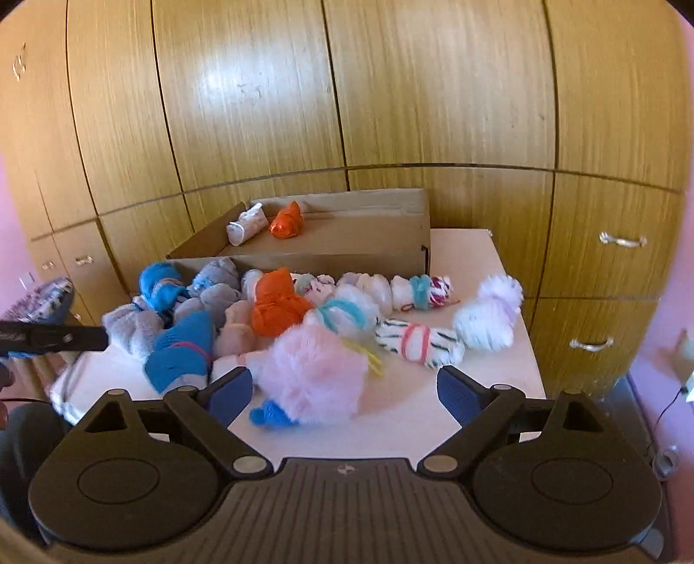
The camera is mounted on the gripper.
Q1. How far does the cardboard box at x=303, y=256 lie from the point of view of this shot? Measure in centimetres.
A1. 32.1 cm

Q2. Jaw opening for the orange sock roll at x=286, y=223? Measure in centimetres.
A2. 5.6 cm

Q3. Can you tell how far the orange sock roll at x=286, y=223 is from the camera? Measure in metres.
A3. 0.472 m

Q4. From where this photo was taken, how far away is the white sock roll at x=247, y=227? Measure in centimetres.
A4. 48.6 cm

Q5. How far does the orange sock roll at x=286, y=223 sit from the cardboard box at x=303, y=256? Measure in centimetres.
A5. 17.1 cm

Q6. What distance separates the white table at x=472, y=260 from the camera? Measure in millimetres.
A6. 372 mm

